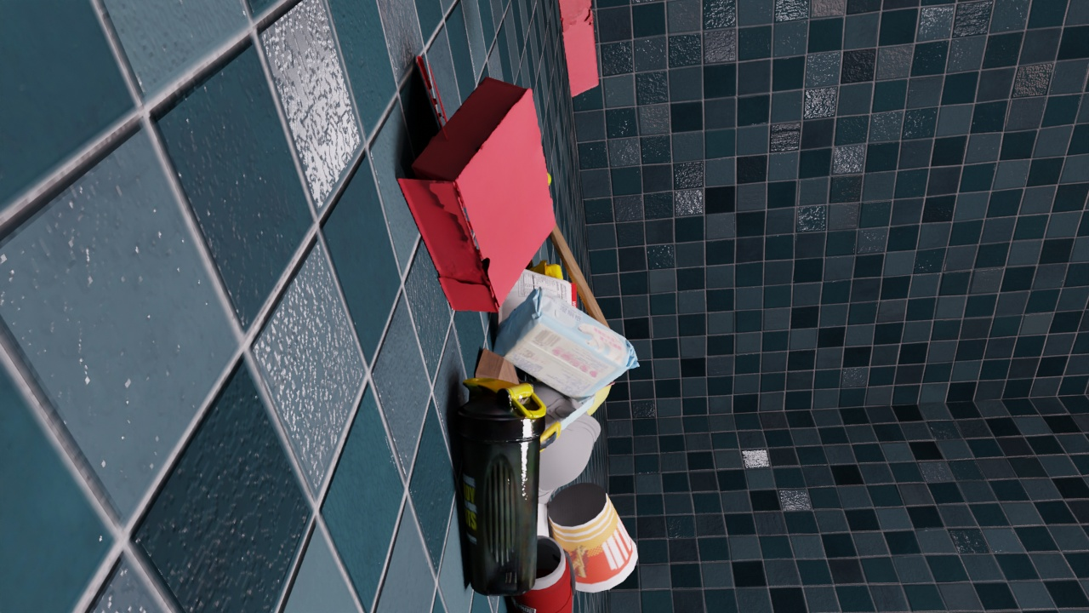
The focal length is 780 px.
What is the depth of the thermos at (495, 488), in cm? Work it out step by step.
Edge pixels: (502, 380), (489, 595)
Physical size across the view ≈ 22.8 cm
Apparent size = √((502 - 489)² + (595 - 380)²) = 215 px
Distance = focal length × physical size / apparent size = 780 × 22.8 / 215 = 82.7 cm
